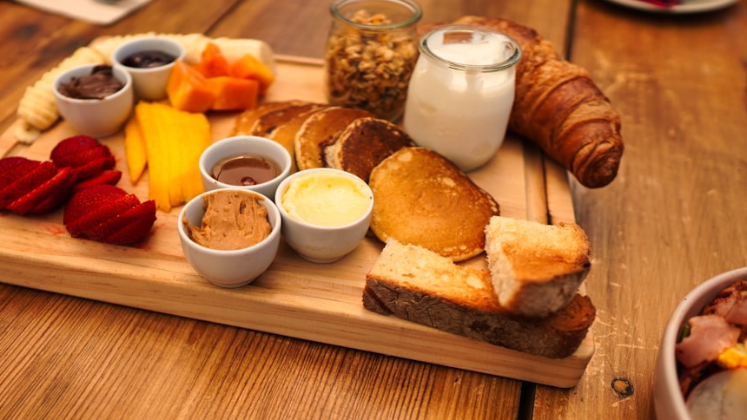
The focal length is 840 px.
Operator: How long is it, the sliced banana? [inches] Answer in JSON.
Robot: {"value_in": 6.9}
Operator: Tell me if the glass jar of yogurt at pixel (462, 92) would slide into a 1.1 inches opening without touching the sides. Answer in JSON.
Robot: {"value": false}
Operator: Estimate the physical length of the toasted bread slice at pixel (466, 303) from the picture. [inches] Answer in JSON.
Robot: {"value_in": 4.3}
